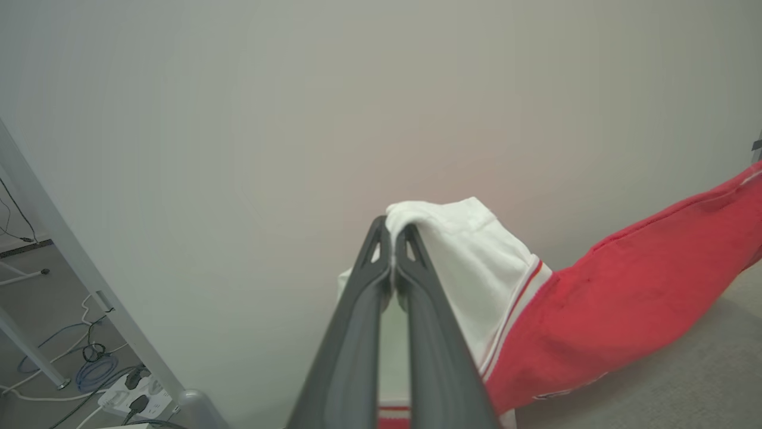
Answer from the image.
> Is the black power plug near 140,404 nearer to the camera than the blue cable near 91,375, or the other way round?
The black power plug
